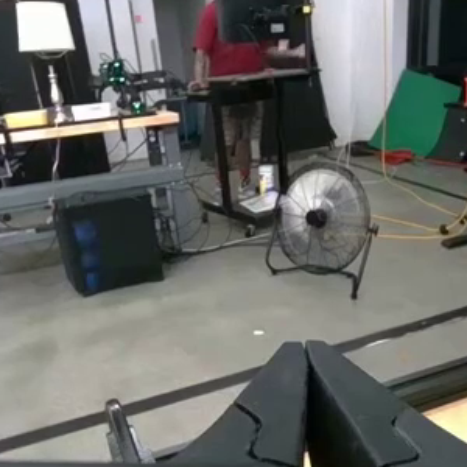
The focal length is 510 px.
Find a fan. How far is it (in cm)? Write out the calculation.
Pixel: (323, 229)
Opposite edges: (310, 272), (342, 166)
Apparent size = √((342 - 310)² + (272 - 166)²) = 111 px
True size ≈ 51.4 cm
Distance from the camera = focal length · true size / apparent size = 510 · 51.4 / 111 = 236.2 cm
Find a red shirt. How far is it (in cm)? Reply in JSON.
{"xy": [237, 58], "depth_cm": 308.2}
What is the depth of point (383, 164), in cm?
452.4
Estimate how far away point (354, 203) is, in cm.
221.7
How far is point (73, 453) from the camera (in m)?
1.521
